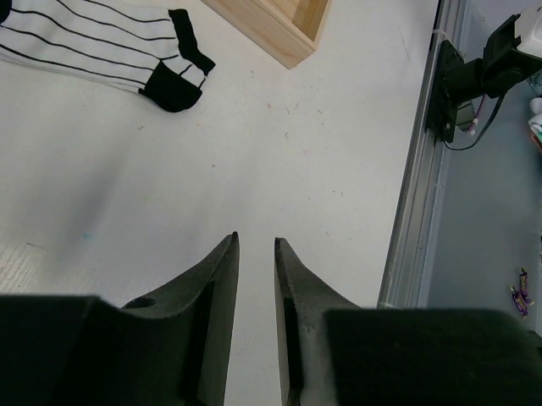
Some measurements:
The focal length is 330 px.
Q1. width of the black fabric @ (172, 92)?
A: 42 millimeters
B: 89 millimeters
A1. A

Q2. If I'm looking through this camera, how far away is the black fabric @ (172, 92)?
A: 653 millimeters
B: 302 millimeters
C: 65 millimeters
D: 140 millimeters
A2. B

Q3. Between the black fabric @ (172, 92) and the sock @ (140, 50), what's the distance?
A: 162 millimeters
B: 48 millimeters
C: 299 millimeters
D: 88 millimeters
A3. B

